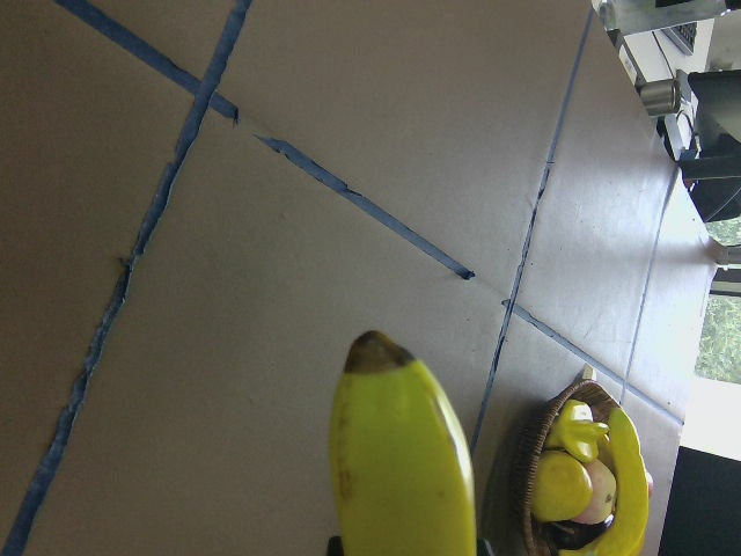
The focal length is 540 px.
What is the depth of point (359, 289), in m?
0.423
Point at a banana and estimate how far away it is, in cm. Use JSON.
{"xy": [402, 475], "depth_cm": 12.7}
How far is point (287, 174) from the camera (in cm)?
36.5
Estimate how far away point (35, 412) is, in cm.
26.9
